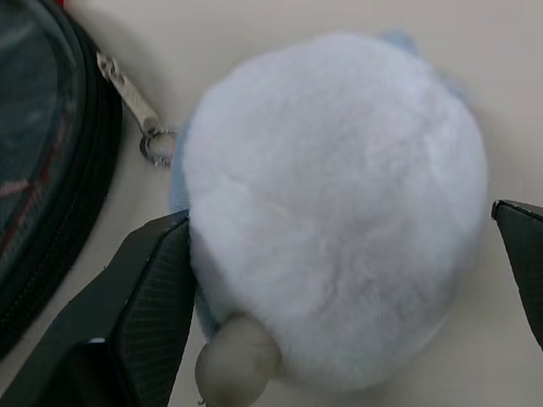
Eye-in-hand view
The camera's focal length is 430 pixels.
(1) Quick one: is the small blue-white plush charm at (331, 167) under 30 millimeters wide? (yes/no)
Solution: no
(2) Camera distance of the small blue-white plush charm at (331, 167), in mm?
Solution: 88 millimeters
